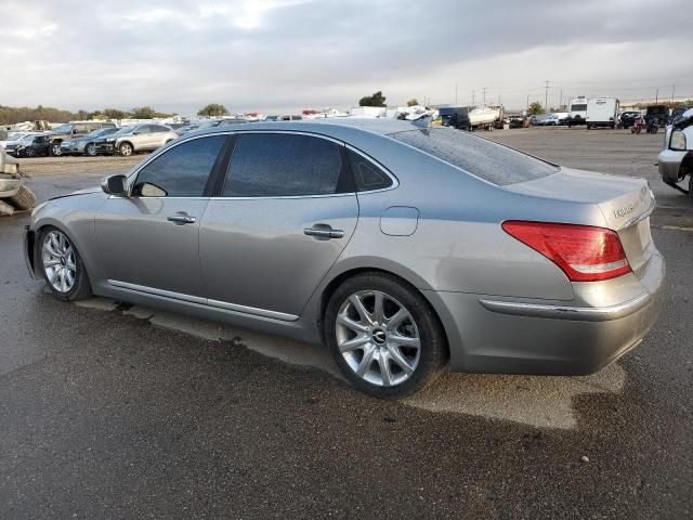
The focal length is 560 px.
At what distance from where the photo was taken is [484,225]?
2787 mm

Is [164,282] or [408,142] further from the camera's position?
[164,282]

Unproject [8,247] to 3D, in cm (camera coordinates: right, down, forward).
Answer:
(-448, -16, 745)

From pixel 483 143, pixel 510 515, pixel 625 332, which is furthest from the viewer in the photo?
pixel 483 143

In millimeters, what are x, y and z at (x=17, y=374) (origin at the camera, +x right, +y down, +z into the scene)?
(-2156, 749, 3691)

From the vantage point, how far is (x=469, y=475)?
8.39 feet

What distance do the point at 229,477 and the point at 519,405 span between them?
63.3 inches

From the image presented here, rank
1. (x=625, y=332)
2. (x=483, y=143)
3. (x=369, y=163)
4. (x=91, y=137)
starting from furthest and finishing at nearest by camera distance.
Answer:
1. (x=91, y=137)
2. (x=483, y=143)
3. (x=369, y=163)
4. (x=625, y=332)

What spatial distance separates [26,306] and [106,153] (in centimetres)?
2616

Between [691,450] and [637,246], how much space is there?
102 cm

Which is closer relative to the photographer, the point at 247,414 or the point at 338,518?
the point at 338,518

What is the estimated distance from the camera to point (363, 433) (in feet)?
9.53

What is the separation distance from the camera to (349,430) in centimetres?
294

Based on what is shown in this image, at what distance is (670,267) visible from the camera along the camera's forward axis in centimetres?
558

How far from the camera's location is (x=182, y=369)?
3.70 m

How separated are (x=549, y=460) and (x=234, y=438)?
156cm

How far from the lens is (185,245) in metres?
3.92

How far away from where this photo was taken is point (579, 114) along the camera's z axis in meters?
67.8

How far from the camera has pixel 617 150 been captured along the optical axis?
2272cm

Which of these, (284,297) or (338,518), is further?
(284,297)

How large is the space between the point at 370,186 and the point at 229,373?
59.9 inches

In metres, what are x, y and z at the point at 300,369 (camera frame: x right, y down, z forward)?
(-0.30, 0.71, 3.66)

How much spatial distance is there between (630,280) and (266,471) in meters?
2.02
